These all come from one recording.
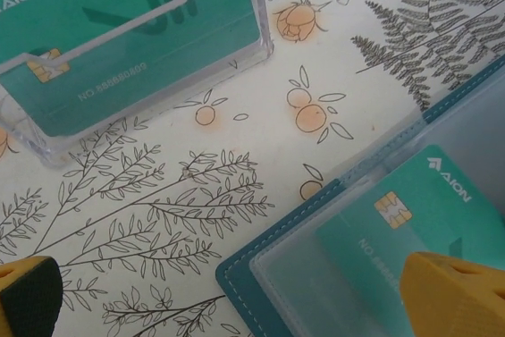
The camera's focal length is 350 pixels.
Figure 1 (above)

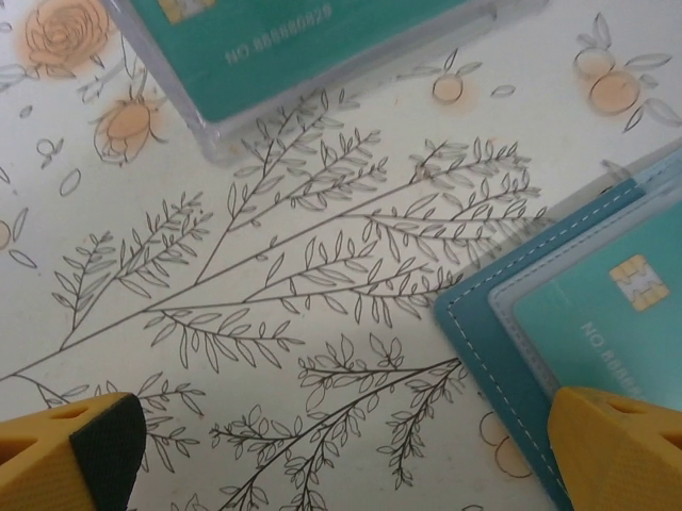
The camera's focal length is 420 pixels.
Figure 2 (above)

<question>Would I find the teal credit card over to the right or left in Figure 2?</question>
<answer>Right</answer>
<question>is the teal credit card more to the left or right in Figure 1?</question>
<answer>Right</answer>
